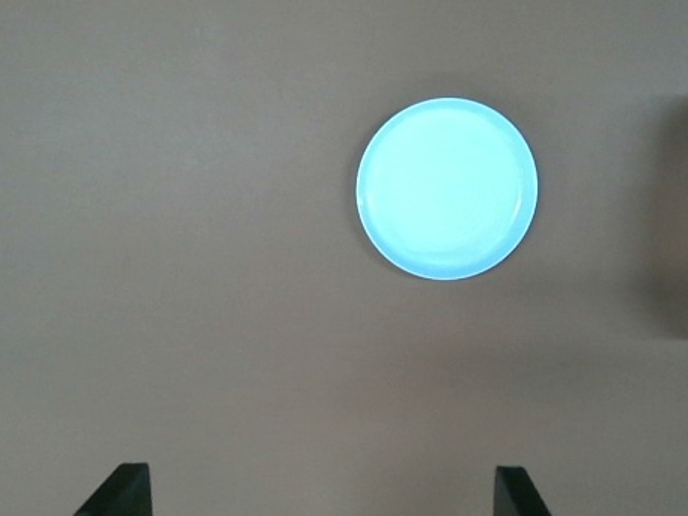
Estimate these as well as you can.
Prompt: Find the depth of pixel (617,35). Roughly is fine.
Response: Judging by eye, pixel (617,35) is 592 mm from the camera.

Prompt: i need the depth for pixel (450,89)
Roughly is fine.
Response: The z-distance from the camera to pixel (450,89) is 609 mm.

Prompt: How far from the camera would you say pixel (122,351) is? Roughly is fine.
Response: Seen from the camera, pixel (122,351) lies at a depth of 664 mm.

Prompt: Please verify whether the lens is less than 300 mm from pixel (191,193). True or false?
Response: false

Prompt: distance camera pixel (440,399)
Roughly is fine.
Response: The distance between the camera and pixel (440,399) comes out to 646 mm.

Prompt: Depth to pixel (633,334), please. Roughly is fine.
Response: From the lens, pixel (633,334) is about 623 mm away.

